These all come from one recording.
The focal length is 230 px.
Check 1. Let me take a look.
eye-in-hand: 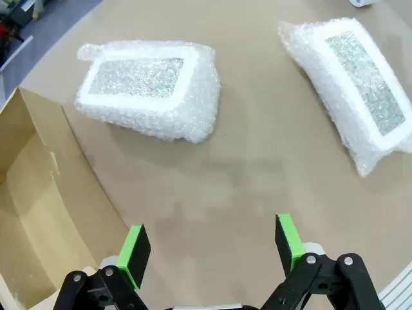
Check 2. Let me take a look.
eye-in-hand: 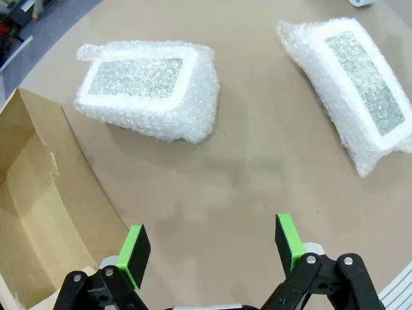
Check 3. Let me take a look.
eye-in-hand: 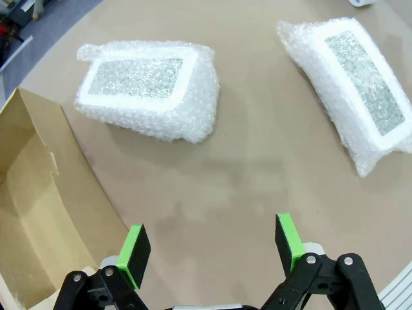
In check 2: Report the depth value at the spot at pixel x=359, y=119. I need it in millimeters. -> 178
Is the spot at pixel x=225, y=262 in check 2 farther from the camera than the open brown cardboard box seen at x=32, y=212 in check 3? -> no
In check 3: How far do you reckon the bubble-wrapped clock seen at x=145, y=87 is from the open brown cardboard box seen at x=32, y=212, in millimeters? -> 278
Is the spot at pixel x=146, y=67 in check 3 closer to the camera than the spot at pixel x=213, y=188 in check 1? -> yes
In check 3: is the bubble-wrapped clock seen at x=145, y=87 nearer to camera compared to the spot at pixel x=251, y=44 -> yes
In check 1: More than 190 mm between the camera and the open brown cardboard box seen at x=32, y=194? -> yes
